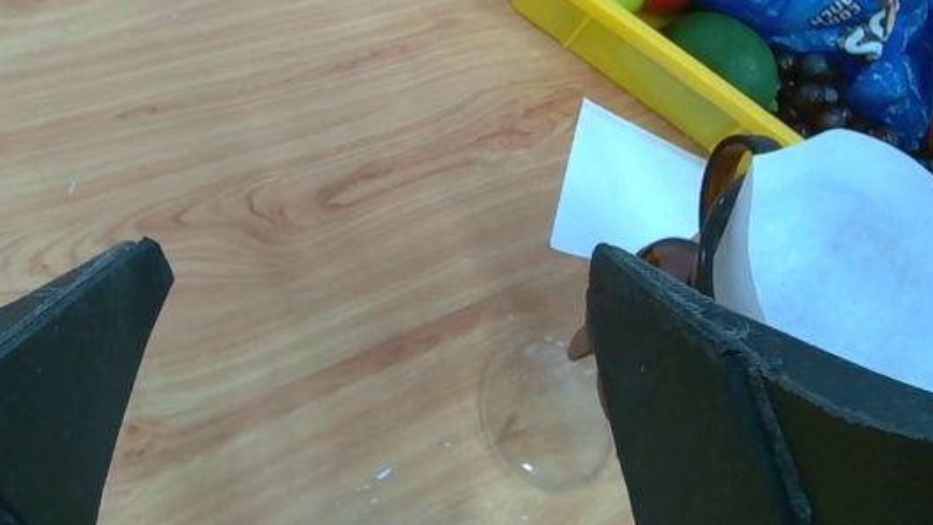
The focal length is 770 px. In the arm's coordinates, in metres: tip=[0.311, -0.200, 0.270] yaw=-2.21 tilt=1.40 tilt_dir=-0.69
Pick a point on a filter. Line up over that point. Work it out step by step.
Filter: at (884, 258)
Spot straight below the gripper: (234, 453)
Offset right in the image ≈ 0.166 m
Offset up in the image ≈ 0.028 m
Image right, in the arm's axes = (cos(yaw), sin(yaw)) = (cos(-2.21), sin(-2.21)) = (-0.597, -0.803)
Image up, in the arm's axes = (-sin(yaw), cos(yaw)) = (0.803, -0.597)
Move = offset right × image right + offset up × image up = 0.166 × (-0.597, -0.803) + 0.028 × (0.803, -0.597) = (-0.077, -0.150) m
Goal = tip + move = (0.311, -0.200) + (-0.077, -0.150) = (0.234, -0.350) m
Distance to move = √((-0.077)² + (-0.150)²) = 0.169 m
Lined up before moving (within 0.02 m)? 0.169 ≥ 0.02, so no
